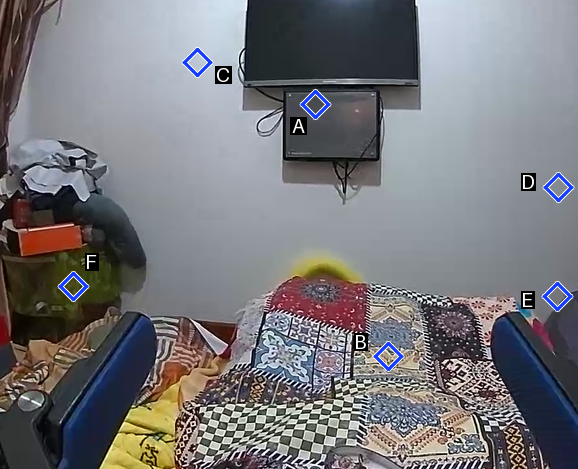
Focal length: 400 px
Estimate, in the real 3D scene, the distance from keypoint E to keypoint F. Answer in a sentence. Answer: That's roughly 2.17 meters.
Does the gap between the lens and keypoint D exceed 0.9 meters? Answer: Yes
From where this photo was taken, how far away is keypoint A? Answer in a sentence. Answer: It's 1.56 meters away.
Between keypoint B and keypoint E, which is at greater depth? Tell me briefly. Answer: keypoint E
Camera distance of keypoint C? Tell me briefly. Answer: Looks like 1.68 meters.
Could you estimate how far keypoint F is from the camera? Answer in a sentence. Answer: The camera is 1.49 meters from keypoint F.
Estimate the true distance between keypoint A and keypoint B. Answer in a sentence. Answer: It comes to 1.08 meters.
